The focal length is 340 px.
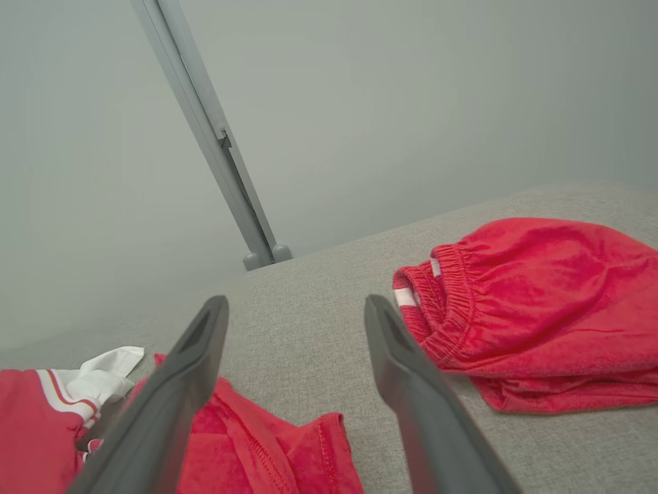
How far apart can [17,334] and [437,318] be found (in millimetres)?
1064

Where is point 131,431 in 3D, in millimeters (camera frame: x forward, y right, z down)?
(56, -36, 34)

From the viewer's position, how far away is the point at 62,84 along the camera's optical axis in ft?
1.806

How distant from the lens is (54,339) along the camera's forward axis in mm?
426

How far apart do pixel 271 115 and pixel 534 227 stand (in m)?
0.484

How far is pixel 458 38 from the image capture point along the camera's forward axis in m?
0.582

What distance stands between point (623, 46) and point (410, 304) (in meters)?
0.648

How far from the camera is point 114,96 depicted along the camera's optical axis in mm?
571

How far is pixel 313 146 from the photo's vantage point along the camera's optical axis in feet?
2.115

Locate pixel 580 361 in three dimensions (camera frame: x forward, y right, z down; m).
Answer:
(0.177, 0.127, 0.058)

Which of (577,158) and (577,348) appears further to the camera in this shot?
(577,158)

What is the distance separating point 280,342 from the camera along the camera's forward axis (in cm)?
28.3

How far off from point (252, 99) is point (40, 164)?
0.435m

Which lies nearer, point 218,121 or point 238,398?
point 238,398

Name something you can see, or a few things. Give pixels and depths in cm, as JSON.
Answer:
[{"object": "garment", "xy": [23, 425], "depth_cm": 21.3}]

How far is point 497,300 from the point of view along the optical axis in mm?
216

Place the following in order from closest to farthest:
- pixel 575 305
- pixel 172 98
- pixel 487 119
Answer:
1. pixel 575 305
2. pixel 172 98
3. pixel 487 119

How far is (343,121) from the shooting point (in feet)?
2.061
